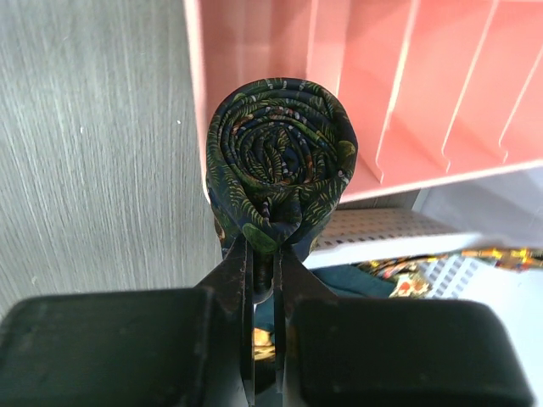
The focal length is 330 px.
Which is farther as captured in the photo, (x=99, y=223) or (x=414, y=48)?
(x=99, y=223)

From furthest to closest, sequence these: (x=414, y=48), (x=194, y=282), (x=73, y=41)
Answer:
(x=194, y=282)
(x=414, y=48)
(x=73, y=41)

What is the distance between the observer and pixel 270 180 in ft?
0.459

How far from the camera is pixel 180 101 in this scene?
0.235 m

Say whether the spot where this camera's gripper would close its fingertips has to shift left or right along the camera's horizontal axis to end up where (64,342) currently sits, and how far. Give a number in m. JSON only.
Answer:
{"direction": "left", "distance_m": 0.017}

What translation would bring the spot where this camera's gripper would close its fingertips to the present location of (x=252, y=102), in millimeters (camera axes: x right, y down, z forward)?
(-6, -63, 0)

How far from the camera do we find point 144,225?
0.284m

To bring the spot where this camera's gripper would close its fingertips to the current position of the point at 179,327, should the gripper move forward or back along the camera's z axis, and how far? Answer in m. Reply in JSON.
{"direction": "back", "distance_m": 0.109}

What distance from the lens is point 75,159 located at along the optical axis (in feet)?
0.766

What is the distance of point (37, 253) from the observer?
0.869 feet

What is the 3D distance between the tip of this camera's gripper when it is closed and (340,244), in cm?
10.1

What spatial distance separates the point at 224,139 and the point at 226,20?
11.5cm

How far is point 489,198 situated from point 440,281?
10.1cm

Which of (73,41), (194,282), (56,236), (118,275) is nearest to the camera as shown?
(73,41)

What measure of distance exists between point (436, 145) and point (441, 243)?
0.077 metres

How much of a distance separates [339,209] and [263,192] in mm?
226

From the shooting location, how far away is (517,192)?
0.989ft

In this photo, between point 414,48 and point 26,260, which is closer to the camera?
point 414,48

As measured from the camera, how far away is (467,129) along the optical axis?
25.5cm

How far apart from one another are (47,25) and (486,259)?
14.33 inches

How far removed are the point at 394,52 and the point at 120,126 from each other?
187 mm

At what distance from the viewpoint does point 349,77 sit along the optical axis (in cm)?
24.3

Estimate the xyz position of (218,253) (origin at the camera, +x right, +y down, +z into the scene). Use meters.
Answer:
(-0.054, 0.050, 0.330)

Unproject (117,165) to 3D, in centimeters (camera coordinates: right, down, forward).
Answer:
(-11.5, -2.8, 24.6)

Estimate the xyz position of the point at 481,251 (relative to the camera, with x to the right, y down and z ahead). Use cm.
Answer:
(17.1, 4.0, 26.9)

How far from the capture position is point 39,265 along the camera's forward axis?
271 millimetres

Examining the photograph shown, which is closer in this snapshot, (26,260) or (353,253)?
(353,253)
